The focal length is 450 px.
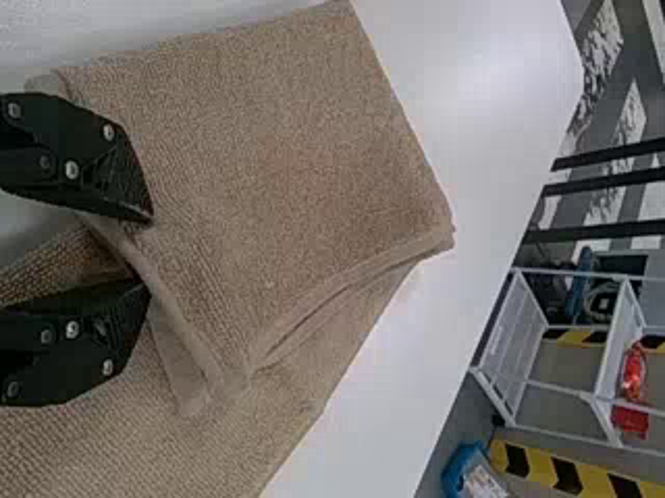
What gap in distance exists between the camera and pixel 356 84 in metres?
0.278

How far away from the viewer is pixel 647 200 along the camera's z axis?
3765mm

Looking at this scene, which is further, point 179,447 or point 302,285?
point 302,285

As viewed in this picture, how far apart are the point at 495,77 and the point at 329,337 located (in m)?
0.330

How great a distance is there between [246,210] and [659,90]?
5180mm

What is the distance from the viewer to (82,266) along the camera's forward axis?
183 millimetres

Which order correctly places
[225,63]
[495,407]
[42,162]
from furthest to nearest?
[495,407] > [225,63] > [42,162]

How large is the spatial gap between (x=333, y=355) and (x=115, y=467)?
0.128 m

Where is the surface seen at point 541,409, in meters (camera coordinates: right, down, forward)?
(0.876, 0.679, 1.950)

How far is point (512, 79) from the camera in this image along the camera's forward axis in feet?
1.558

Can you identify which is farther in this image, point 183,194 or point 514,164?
point 514,164

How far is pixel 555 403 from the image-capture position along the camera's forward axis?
193.3 centimetres

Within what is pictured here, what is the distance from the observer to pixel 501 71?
0.460 meters

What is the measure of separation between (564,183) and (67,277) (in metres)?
2.333

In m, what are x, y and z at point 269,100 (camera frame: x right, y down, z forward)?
(-0.034, -0.079, 0.238)

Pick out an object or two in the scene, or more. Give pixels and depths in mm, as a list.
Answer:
- folded towel [275,177]: 237 mm

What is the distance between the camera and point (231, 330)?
0.211 metres

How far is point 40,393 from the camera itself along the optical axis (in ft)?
0.407
